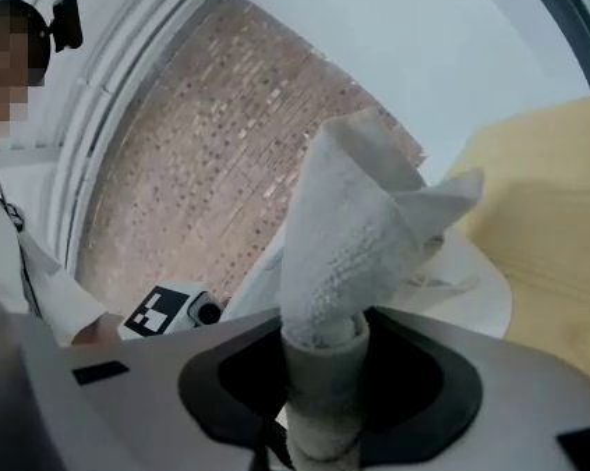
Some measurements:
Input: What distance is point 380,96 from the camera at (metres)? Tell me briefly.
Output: It's 1.155 meters away.
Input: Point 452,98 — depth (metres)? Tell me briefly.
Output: It's about 0.620 meters away.
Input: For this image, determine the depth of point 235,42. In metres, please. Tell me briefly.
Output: Somewhere near 1.192 meters.
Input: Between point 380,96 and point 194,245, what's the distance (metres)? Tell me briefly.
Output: Somewhere around 1.878 meters.
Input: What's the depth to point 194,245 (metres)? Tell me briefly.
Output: Roughly 1.805 meters.
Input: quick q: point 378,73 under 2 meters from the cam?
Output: yes
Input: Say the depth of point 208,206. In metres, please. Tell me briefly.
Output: Point 208,206 sits about 1.670 meters away.
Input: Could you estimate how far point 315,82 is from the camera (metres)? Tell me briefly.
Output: Estimated at 1.249 meters.
